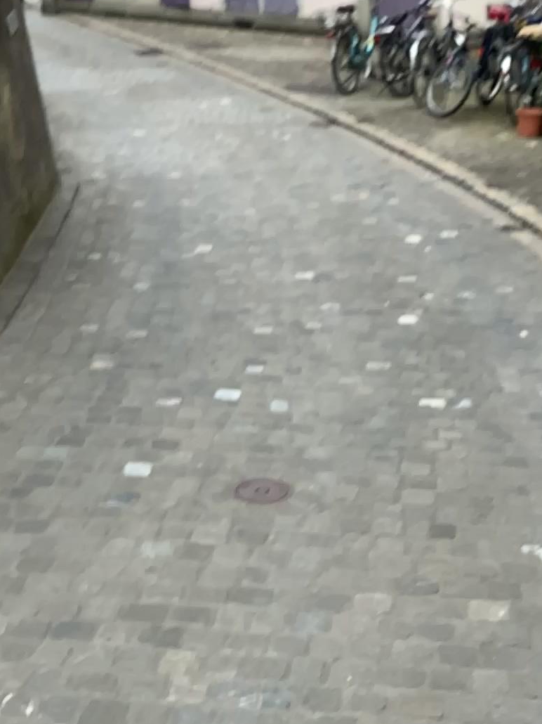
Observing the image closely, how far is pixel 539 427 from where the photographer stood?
391cm

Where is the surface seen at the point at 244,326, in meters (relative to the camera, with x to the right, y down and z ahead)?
(-0.11, -0.15, 4.70)

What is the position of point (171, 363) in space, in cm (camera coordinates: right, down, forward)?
(-38, 0, 437)

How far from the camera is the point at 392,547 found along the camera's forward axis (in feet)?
10.2

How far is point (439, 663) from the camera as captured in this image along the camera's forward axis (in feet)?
8.51

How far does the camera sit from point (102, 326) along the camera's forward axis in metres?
4.65

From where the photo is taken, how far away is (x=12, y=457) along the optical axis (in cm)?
363

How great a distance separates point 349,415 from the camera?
400 cm

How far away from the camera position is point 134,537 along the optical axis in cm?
316

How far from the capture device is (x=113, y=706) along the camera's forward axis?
247 centimetres

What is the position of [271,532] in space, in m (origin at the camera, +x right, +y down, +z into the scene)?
(0.00, 0.47, 3.19)

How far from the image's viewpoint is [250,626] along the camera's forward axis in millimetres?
2748
